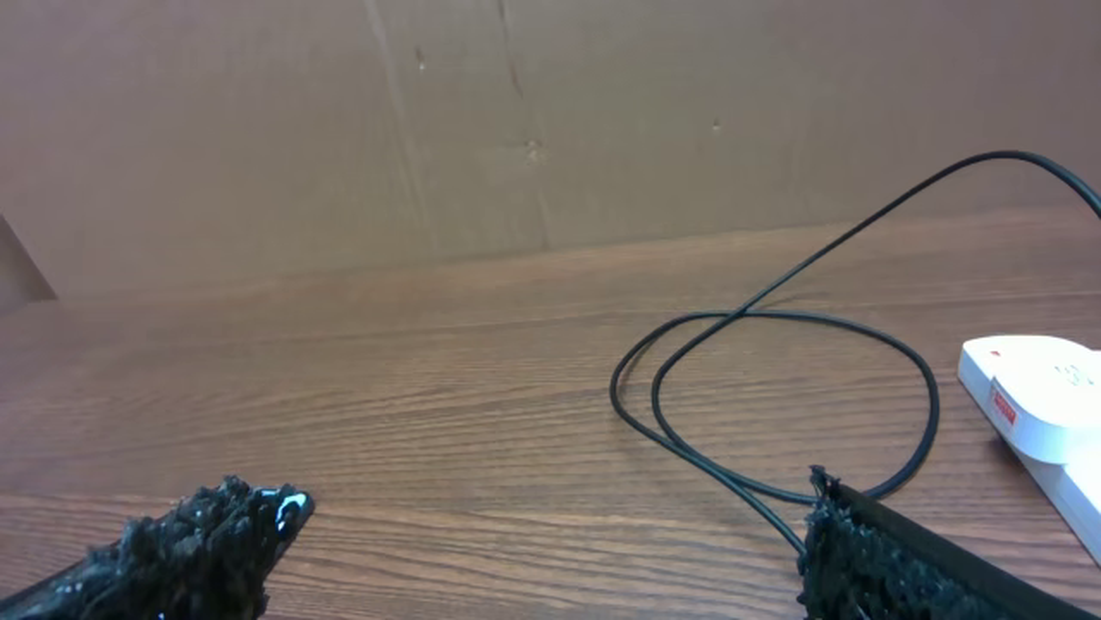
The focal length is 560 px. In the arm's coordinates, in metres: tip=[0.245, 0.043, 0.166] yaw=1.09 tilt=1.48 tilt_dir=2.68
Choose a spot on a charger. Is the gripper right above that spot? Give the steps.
Charger: pixel (756, 388)
Spot straight below the gripper: below the image
Error right in the image: about 0.109 m
Error up in the image: about 0.238 m
Image right, in the arm's axes = (cos(yaw), sin(yaw)) = (cos(1.09), sin(1.09)) = (0.462, 0.887)
Image up, in the arm's axes = (-sin(yaw), cos(yaw)) = (-0.887, 0.462)
Move = error right * image right + error up * image up = 0.109 * (0.462, 0.887) + 0.238 * (-0.887, 0.462) = (-0.161, 0.207) m
New position = tip + move = (0.245, 0.043) + (-0.161, 0.207) = (0.084, 0.250) m
Length of the move = sqrt((-0.161)^2 + 0.207^2) = 0.262 m
Lined up (within 0.02 m)? 0.262 >= 0.02, so no
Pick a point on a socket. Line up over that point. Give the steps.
Socket: pixel (1033, 388)
Spot straight below the gripper: below the image
Error right in the image: about 0.210 m
Error up in the image: about 0.145 m
Image right, in the arm's axes = (cos(yaw), sin(yaw)) = (cos(1.09), sin(1.09)) = (0.462, 0.887)
Image up, in the arm's axes = (-sin(yaw), cos(yaw)) = (-0.887, 0.462)
Move = error right * image right + error up * image up = 0.210 * (0.462, 0.887) + 0.145 * (-0.887, 0.462) = (-0.032, 0.253) m
New position = tip + move = (0.245, 0.043) + (-0.032, 0.253) = (0.213, 0.296) m
Length of the move = sqrt((-0.032)^2 + 0.253^2) = 0.255 m
Lined up already (within 0.02 m)? 0.255 >= 0.02, so no
